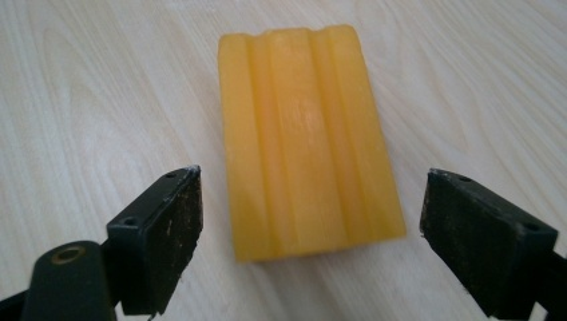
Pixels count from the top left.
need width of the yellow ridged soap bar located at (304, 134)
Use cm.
7.0 cm or so.
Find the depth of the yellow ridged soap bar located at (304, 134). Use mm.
Roughly 129 mm.
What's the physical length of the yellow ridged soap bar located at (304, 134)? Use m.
Around 0.106 m, longest side.
